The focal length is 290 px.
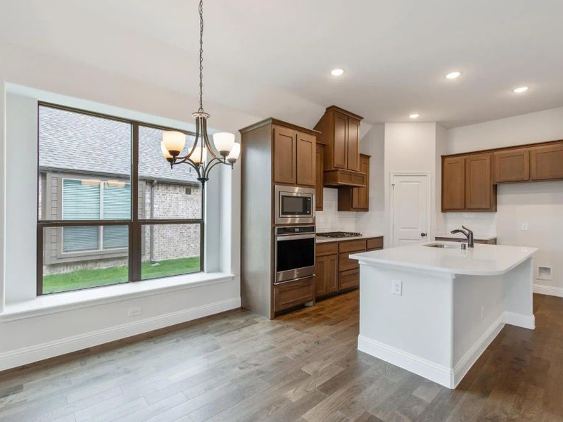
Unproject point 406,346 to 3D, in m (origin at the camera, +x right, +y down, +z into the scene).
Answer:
(1.04, 1.13, 2.48)

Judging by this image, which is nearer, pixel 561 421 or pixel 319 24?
pixel 561 421

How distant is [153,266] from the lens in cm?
356

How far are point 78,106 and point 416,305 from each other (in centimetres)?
361

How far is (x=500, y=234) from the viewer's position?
17.1ft

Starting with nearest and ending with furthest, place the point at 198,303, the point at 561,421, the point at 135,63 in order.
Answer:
the point at 561,421 < the point at 135,63 < the point at 198,303

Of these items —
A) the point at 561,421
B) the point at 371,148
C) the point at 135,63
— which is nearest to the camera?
the point at 561,421

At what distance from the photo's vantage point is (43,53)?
8.27 feet

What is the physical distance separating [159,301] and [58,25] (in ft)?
8.86

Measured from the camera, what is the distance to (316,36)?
9.17 feet

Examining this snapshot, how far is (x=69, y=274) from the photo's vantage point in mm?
2991

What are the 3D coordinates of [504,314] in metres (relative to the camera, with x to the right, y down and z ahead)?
(2.60, 1.21, 3.45)

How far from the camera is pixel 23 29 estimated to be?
7.68 ft

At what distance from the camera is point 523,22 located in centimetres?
258

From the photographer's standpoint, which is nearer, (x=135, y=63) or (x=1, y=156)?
(x=1, y=156)

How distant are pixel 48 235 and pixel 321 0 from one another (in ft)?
10.7

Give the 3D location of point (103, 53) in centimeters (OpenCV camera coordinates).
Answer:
(-165, -146, 272)

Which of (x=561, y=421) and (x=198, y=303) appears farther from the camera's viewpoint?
(x=198, y=303)

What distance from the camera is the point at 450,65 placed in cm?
334

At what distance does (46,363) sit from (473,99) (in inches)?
233

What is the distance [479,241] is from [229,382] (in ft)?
15.0

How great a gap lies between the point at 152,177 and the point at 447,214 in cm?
528

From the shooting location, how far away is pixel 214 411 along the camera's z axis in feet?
6.36
